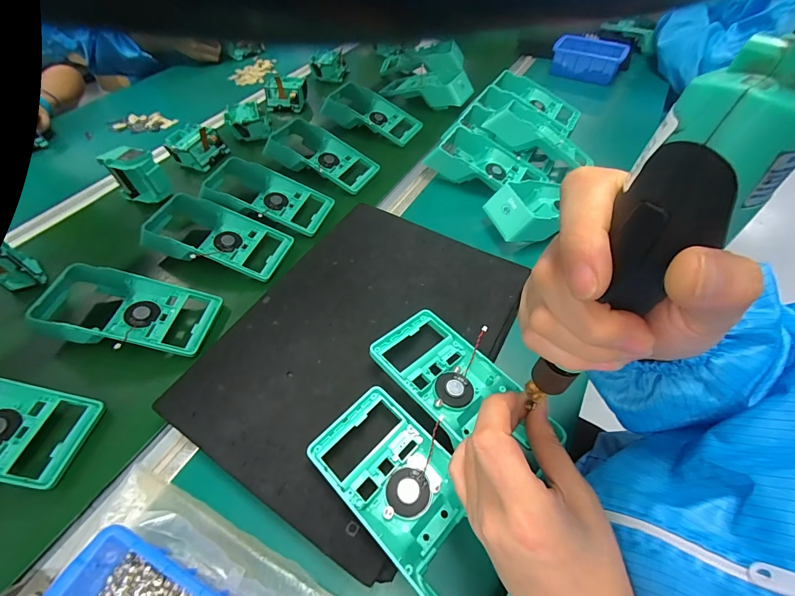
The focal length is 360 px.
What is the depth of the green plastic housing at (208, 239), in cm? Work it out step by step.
Opposite edges: (149, 217), (284, 257)
Physical size ~ 18.9 cm
Size in pixels = sqrt((284 - 149)**2 + (257 - 217)**2) = 141 px
Distance from the camera = focal length * physical size / size in pixels = 360 * 18.9 / 141 = 48.3 cm
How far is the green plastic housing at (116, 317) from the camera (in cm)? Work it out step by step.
Opposite edges: (36, 299), (212, 326)
Physical size ~ 20.3 cm
Size in pixels = sqrt((212 - 36)**2 + (326 - 299)**2) = 178 px
Distance from the camera = focal length * physical size / size in pixels = 360 * 20.3 / 178 = 41.1 cm
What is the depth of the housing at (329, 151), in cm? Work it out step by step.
Opposite edges: (273, 132), (370, 180)
Physical size ~ 18.3 cm
Size in pixels = sqrt((370 - 273)**2 + (180 - 132)**2) = 108 px
Distance from the camera = focal length * physical size / size in pixels = 360 * 18.3 / 108 = 61.0 cm
